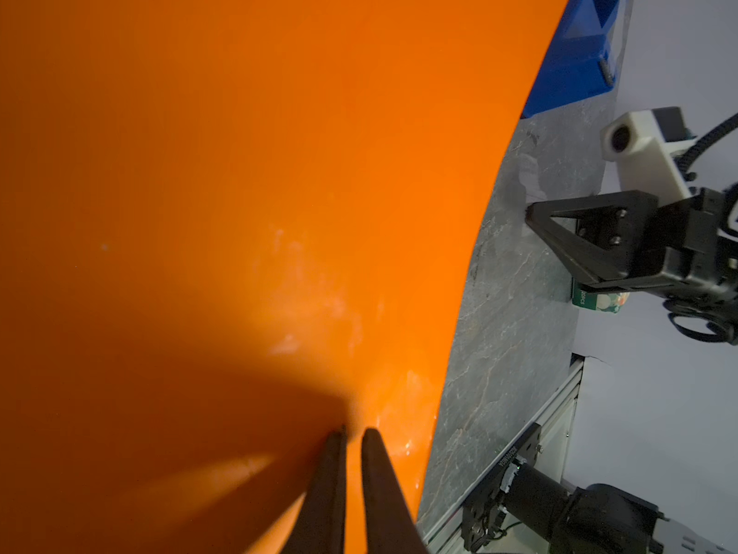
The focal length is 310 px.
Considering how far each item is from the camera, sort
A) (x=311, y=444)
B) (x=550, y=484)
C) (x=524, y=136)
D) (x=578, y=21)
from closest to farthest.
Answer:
(x=311, y=444) → (x=578, y=21) → (x=524, y=136) → (x=550, y=484)

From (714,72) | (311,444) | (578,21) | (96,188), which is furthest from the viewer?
(714,72)

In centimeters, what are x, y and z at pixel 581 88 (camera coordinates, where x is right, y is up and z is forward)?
(15.1, 12.6, 23.4)

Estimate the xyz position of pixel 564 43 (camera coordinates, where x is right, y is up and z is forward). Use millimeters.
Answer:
(129, 145, 216)

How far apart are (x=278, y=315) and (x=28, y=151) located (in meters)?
0.047

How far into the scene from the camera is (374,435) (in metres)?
0.089

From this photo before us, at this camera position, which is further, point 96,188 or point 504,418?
point 504,418

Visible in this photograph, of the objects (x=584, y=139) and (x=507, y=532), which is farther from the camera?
(x=507, y=532)

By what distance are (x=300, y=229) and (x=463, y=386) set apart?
11.43 inches

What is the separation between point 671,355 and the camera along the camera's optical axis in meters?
0.553

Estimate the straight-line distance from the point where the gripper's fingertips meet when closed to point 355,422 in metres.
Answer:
0.009

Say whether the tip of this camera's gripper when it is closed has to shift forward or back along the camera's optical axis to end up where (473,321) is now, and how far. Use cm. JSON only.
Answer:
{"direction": "forward", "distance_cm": 20.6}

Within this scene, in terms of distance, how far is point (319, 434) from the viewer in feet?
0.285

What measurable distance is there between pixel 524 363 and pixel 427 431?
1.116 feet

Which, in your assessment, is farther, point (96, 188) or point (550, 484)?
point (550, 484)

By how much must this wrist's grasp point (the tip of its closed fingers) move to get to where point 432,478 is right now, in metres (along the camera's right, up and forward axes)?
(0.067, -0.129, 0.211)

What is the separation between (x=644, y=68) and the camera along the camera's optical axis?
46.0 cm

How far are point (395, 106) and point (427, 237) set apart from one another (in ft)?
0.118

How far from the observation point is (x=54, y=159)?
1.58 inches

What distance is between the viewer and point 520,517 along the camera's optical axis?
404mm

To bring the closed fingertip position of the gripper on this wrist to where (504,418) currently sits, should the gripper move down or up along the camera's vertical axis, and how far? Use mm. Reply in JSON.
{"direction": "down", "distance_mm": 116}

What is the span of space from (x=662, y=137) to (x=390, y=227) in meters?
0.303

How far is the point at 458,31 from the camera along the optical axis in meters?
0.081

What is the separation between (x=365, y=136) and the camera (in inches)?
2.70

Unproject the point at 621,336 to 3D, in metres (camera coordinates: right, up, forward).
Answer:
(0.446, -0.098, 0.589)

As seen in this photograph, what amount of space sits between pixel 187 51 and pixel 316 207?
3.2 centimetres

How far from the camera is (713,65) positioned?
0.437m
